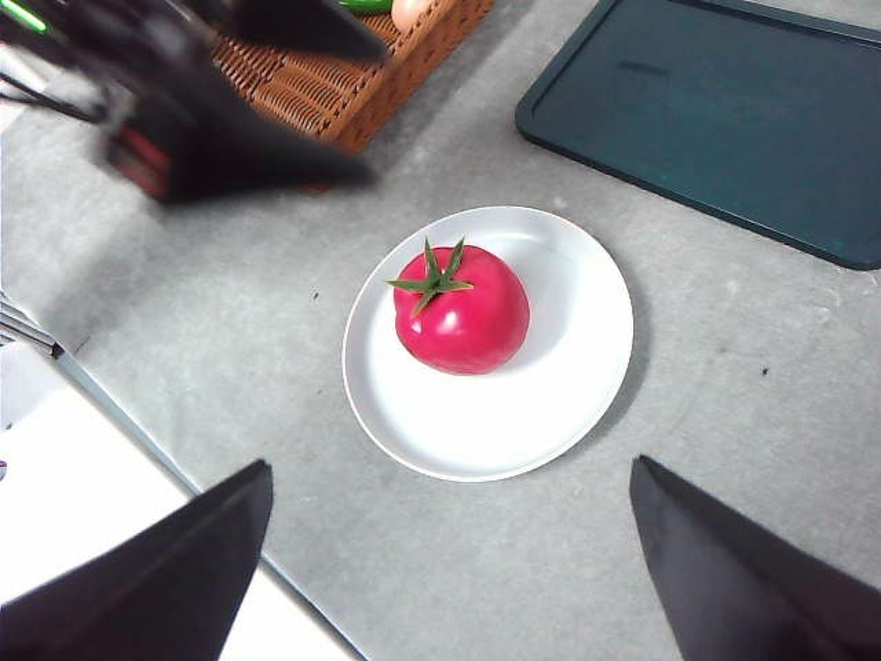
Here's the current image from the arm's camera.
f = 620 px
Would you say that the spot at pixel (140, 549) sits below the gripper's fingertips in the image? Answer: Yes.
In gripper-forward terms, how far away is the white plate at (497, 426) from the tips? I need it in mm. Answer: Still 223 millimeters.
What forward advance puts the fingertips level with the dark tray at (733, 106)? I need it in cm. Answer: Roughly 33.4 centimeters ahead of the tips.
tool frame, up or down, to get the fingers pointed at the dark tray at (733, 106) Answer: It's up.
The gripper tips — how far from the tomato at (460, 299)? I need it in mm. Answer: 224 millimeters, roughly.
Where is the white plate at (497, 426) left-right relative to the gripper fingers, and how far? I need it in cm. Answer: It's 2.7 centimeters right.
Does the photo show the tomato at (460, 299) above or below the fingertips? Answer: The tomato at (460, 299) appears above the fingertips in the photo.
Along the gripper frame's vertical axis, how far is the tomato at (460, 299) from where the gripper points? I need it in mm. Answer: Move the gripper 37 millimeters down.
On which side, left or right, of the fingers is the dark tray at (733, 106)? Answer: Right, judging by the image.
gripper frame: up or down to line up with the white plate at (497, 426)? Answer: Move down.
